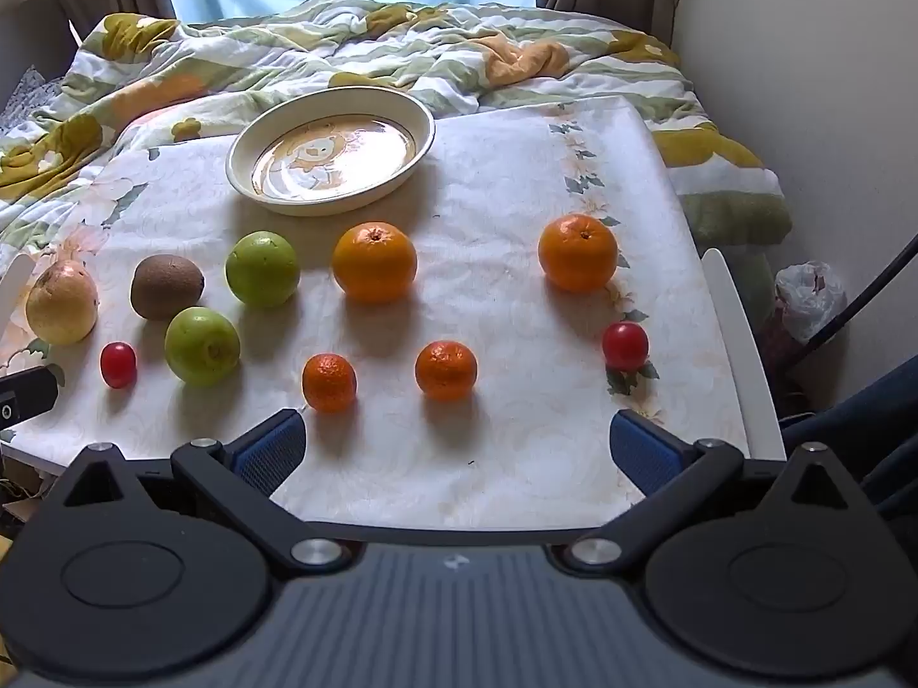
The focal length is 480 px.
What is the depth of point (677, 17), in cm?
111.3
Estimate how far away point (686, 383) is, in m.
0.280
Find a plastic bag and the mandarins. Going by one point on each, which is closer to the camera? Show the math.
Plastic bag: pixel (809, 298), depth ≈ 63.9 cm
Mandarins: pixel (328, 383), depth ≈ 26.3 cm
Depths: 26.3 < 63.9
Closer: mandarins
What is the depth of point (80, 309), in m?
0.290
